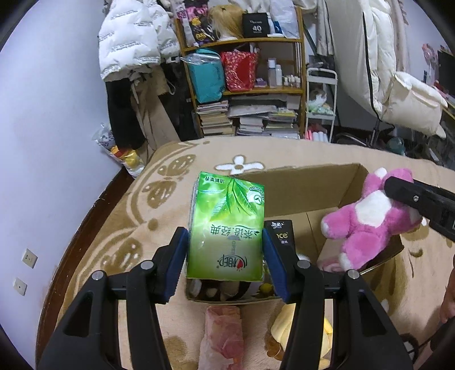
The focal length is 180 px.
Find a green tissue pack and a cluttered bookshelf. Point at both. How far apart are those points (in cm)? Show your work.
Green tissue pack: at (227, 228), depth ≈ 10.8 cm
Cluttered bookshelf: at (250, 85), depth ≈ 89.5 cm
Gap in the image plane ≈ 62.3 cm
Depth gap = 89.5 - 10.8 = 78.7 cm
Total distance = √(gap in the image plane² + depth gap²) = √(62.3² + 78.7²) = 100.4 cm
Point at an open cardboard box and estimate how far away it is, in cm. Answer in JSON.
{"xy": [307, 188], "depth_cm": 23.4}
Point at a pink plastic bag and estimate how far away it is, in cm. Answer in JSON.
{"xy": [222, 333], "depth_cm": 15.9}
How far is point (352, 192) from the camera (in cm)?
22.6
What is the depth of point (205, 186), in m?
0.12
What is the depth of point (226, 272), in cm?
9.7
